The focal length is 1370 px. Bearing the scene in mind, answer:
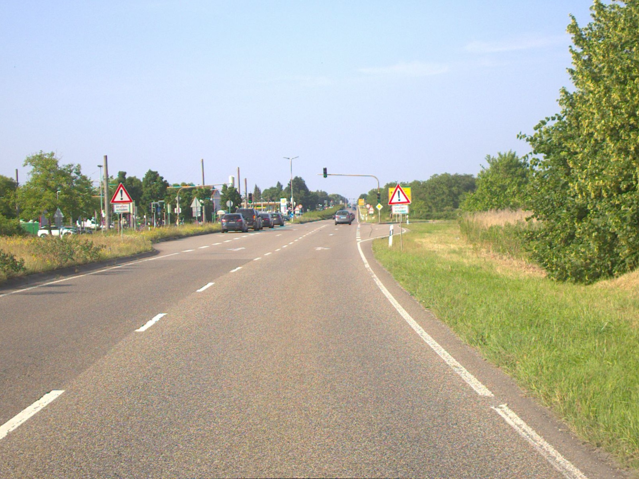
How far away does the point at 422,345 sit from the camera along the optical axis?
609 inches

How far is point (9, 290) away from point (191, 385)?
47.5 ft

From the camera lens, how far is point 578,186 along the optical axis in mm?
29168

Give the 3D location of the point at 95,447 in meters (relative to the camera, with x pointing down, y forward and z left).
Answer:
(1.32, 8.73, 1.43)

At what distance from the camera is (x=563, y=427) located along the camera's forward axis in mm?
9838

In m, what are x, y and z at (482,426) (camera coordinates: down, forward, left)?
(1.33, 9.79, -1.16)

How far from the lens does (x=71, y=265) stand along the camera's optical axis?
34.1 meters

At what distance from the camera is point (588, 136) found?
92.9ft

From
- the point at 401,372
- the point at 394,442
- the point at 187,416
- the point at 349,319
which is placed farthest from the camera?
the point at 349,319

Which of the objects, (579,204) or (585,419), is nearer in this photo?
(585,419)

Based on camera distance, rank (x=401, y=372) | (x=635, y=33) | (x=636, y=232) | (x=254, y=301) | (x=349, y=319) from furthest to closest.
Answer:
(x=635, y=33) → (x=636, y=232) → (x=254, y=301) → (x=349, y=319) → (x=401, y=372)

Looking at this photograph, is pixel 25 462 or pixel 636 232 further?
pixel 636 232

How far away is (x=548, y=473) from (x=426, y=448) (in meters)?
1.01

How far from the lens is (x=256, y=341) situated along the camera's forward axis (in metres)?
15.7

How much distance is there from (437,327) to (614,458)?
9302 mm

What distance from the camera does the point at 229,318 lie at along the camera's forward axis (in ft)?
62.8

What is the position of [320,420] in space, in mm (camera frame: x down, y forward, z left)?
(1303, 9895, -5)

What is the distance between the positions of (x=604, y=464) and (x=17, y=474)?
3.47 m

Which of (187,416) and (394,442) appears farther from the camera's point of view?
(187,416)

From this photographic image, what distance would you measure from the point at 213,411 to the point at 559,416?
2.61 m

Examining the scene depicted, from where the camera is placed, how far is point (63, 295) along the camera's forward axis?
24.2 m

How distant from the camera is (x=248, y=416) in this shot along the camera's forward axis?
396 inches

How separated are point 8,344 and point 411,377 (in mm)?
5236
